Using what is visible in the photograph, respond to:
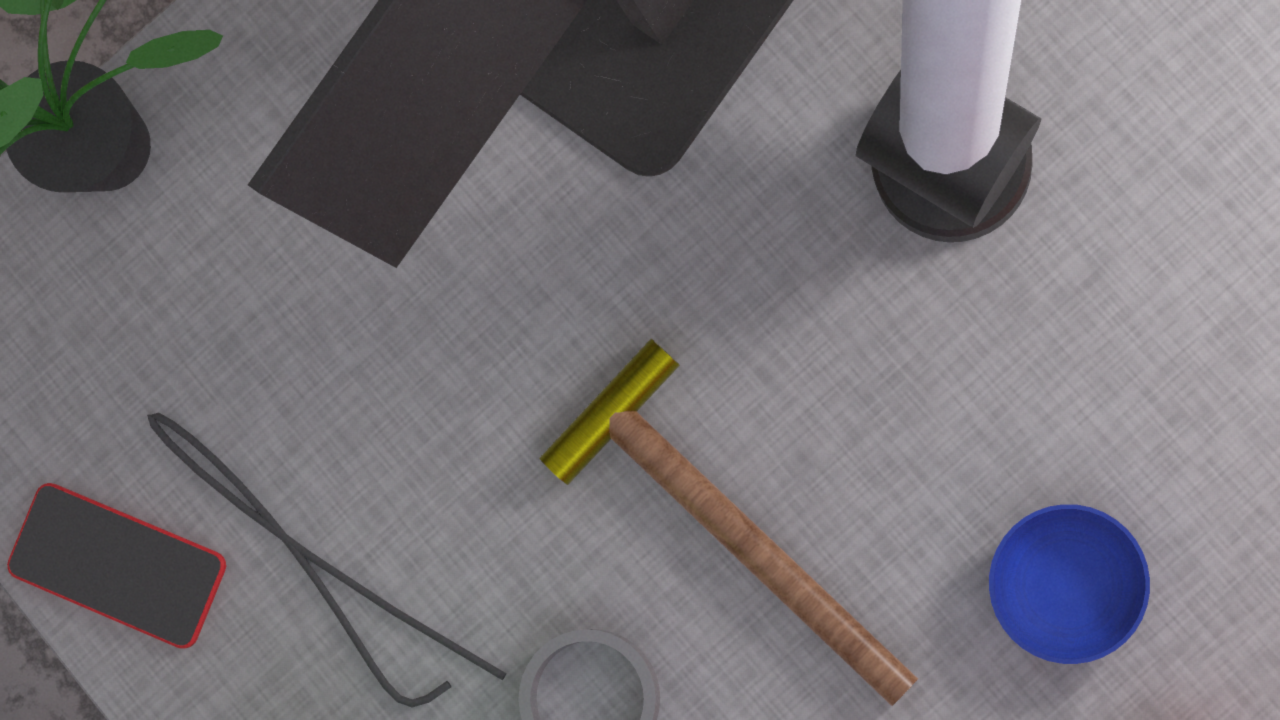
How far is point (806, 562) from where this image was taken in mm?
1781

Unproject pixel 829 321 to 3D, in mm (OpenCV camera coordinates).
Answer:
(127, -26, 1794)

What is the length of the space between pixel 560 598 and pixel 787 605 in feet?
0.510

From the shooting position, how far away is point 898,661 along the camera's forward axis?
1.751 metres

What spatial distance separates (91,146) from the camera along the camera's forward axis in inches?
70.59

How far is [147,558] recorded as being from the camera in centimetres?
183.7

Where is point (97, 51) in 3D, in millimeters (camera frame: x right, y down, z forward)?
(-534, -304, 2641)

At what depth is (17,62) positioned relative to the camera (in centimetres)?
265.1

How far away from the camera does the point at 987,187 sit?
1.646 m

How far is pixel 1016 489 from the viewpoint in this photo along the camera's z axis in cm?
176.6

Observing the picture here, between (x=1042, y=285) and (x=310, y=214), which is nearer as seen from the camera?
(x=310, y=214)

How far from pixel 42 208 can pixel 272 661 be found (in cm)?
35.8

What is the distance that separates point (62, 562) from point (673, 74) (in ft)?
1.760

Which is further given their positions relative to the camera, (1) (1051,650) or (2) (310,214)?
(1) (1051,650)

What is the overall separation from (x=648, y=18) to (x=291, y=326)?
0.332 metres

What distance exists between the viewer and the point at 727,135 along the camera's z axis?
1815 millimetres

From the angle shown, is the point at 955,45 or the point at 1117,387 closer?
the point at 955,45
